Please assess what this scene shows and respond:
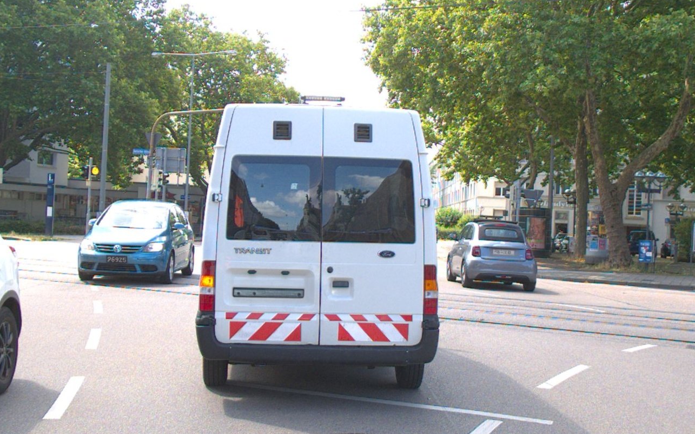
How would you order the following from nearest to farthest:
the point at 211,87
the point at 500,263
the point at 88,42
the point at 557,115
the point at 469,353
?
the point at 469,353
the point at 500,263
the point at 557,115
the point at 88,42
the point at 211,87

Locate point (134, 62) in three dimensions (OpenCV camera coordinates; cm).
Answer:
(-1355, -934, 5537)

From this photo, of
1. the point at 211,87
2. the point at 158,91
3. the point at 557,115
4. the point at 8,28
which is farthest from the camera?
the point at 211,87

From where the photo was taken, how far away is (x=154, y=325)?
11.0 meters

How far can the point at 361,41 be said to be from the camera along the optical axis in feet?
120

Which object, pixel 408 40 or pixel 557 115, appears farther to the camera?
pixel 557 115

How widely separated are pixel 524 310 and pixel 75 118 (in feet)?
134

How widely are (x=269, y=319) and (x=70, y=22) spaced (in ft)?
153

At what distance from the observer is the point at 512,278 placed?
19.6 m

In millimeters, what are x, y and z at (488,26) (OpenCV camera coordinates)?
(5014, -6488, 31154)

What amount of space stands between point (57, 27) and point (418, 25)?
78.8 ft

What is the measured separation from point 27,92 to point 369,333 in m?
48.7

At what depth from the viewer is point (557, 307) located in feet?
50.8

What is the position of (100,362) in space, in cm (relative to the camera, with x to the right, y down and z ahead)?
(-241, 135, 852)

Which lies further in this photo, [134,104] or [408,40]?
[134,104]

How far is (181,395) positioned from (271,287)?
45.9 inches

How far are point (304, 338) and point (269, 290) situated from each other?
1.47 feet

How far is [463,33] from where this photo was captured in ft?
109

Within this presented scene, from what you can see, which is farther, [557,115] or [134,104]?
[134,104]

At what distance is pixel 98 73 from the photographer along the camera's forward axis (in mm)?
56170

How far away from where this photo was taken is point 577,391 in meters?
7.80

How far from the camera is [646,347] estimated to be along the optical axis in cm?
1067

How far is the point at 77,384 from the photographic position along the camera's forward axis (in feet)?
24.3
